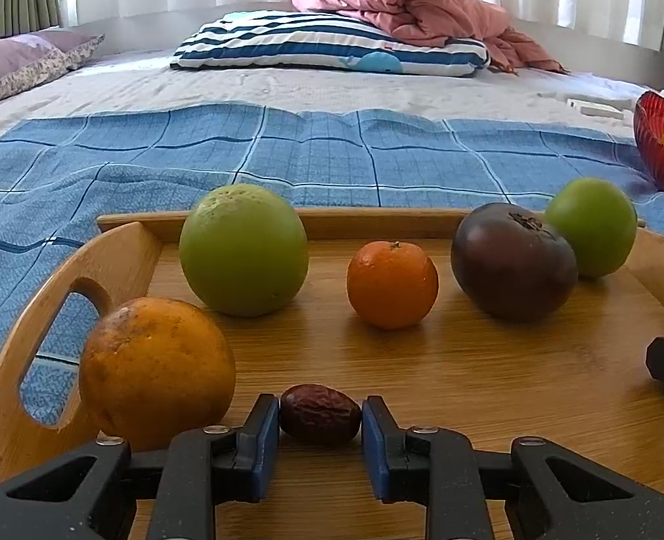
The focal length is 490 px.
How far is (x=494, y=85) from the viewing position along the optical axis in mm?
920

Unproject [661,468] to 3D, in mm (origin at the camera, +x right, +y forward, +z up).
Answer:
(132, 152, -77)

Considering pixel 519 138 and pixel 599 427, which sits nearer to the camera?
pixel 599 427

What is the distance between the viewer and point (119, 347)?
5.42 inches

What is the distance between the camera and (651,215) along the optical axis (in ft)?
1.198

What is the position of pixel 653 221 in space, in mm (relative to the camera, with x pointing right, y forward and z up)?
(275, 355, 44)

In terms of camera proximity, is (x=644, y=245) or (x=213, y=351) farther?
(x=644, y=245)

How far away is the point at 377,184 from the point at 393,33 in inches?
29.57

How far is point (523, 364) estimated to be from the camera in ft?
0.673

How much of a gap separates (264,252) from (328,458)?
0.305 ft

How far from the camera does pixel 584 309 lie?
0.242 metres

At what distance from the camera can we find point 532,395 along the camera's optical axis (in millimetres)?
190

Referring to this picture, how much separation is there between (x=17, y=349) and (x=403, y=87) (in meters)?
0.801

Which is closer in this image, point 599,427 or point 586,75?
point 599,427

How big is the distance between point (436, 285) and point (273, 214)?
0.079 meters

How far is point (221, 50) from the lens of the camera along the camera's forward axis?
0.977 meters

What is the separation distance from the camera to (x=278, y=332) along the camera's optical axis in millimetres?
219

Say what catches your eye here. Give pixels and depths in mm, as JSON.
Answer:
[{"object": "dried date", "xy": [318, 414], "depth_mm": 152}, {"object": "wooden tray", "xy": [457, 390], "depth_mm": 192}]
